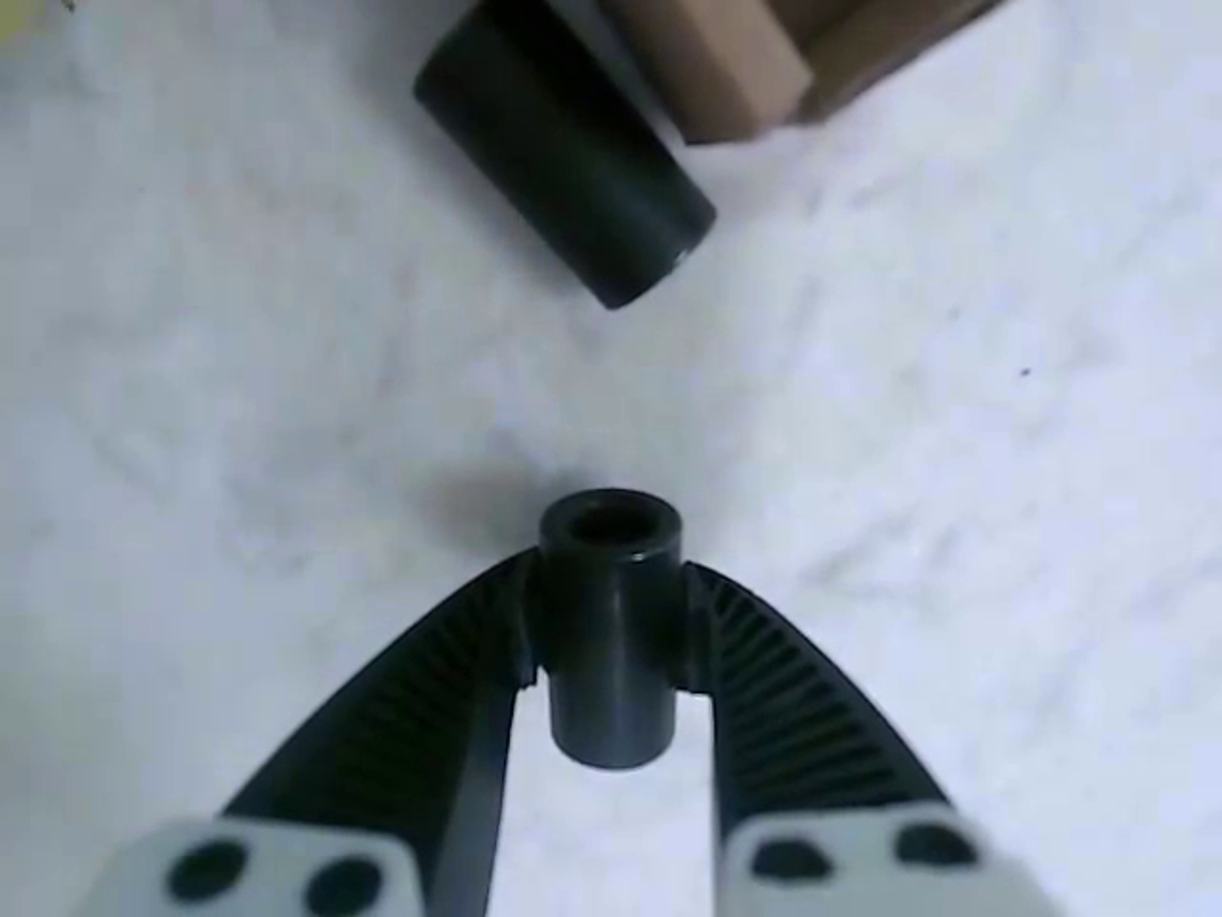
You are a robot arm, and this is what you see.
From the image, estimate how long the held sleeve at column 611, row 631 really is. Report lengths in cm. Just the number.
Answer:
3.7
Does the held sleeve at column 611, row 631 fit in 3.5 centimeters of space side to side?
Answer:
Yes.
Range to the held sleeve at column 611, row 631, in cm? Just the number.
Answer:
10.7
